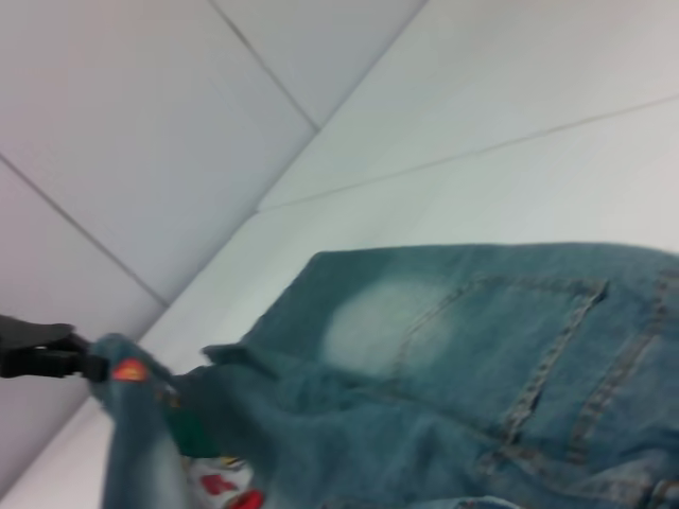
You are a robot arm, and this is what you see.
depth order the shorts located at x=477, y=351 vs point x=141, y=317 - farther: Point x=141, y=317.
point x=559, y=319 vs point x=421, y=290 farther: Point x=421, y=290.
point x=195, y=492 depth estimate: 50.9 cm.
